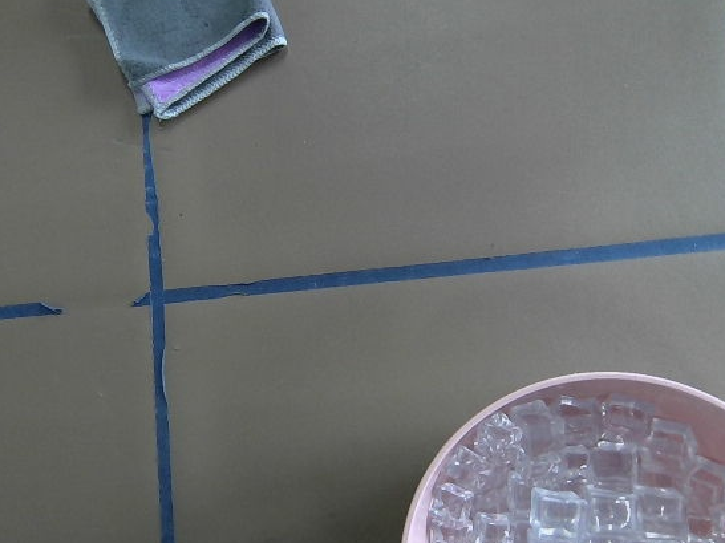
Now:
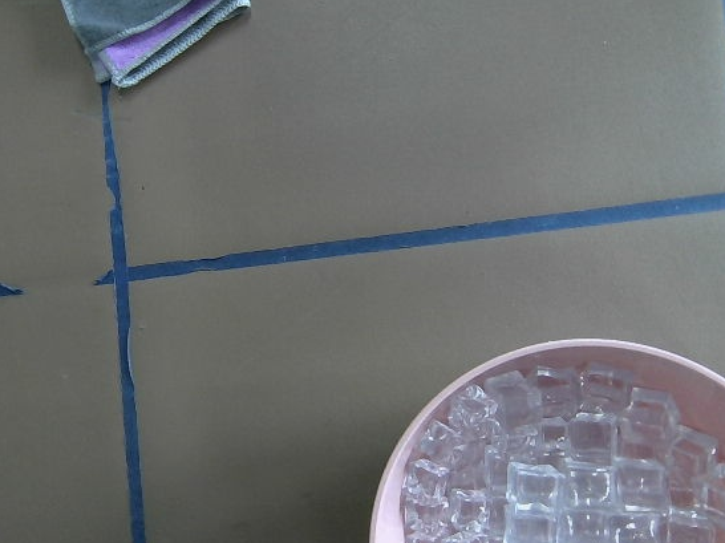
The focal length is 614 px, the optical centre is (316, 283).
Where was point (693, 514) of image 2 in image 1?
[711, 542]
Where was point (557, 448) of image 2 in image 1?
[579, 475]
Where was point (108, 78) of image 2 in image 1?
[149, 110]
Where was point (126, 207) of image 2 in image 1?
[164, 233]
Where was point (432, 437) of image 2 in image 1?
[458, 462]
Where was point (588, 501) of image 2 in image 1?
[610, 527]
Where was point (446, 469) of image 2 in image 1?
[472, 493]
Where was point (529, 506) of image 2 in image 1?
[552, 531]
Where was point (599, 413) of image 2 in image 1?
[620, 442]
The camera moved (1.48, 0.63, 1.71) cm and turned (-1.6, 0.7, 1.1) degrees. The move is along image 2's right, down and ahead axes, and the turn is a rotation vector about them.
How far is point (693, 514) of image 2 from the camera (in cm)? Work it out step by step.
In image 1: (711, 542)
Lens distortion: small
Corrected for the turn = (711, 542) rotated by (1.6, -0.7, -1.1) degrees = (701, 513)
Parallax in x = 701 − 693 = 8 px, too small to triangulate
Depth by eye ≈ 30.8 cm
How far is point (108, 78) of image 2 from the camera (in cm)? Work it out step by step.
In image 1: (149, 110)
Lens distortion: small
Corrected for the turn = (149, 110) rotated by (1.6, -0.7, -1.1) degrees = (136, 94)
Parallax in x = 136 − 108 = 28 px
Pixels from centre = 136 − 316 = -180 px
Depth = (focal length × move right − pixels from centre × move ahead) ÷ parallax = (614 × 1.48 − (-180) × 1.71) ÷ 28 = (908.72 − (-307.8)) ÷ 28 = 1216.52 ÷ 28 = 43.4 cm
